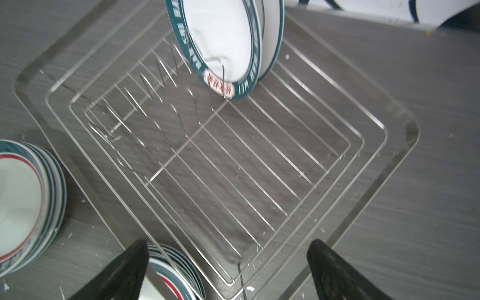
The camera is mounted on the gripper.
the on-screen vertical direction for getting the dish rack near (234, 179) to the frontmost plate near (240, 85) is up
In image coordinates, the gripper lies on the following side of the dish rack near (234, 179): left.
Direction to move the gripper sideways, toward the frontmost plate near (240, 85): right.
